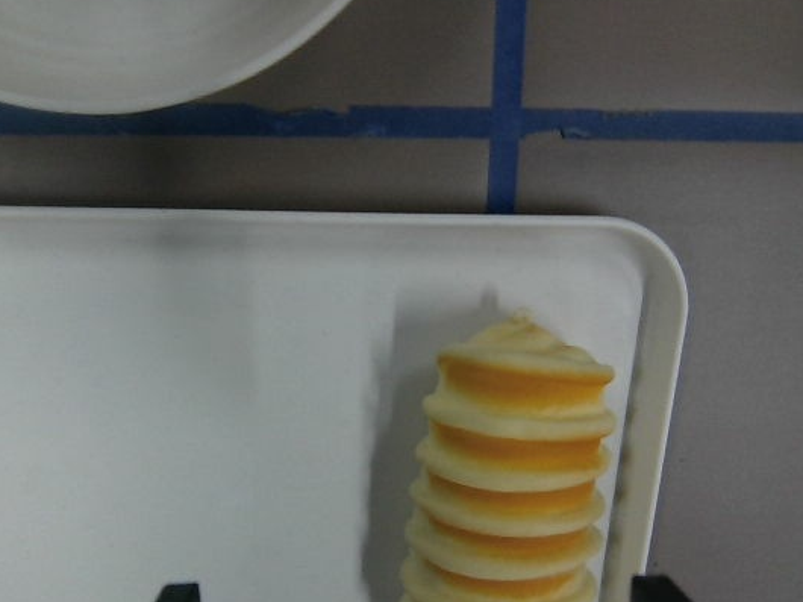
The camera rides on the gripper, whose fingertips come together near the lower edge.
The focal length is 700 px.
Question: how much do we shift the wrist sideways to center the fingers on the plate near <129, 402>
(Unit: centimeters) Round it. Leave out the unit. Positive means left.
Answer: +9

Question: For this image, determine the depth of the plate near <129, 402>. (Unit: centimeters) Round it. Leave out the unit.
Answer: 24

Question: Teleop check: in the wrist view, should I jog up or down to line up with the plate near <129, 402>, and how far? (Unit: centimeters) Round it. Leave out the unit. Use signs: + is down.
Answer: -3

